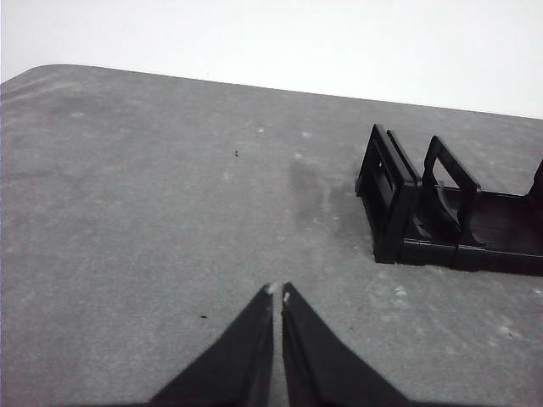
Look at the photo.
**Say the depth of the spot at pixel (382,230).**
approx. 32.4 centimeters

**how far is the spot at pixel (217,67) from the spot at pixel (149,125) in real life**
approx. 24.9 centimeters

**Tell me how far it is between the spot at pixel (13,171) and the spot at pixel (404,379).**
approx. 38.7 centimeters

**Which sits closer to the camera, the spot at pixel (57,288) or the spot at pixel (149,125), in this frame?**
the spot at pixel (57,288)

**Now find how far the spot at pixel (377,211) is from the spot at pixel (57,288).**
approx. 26.3 centimeters

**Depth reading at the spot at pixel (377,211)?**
approx. 35.5 centimeters

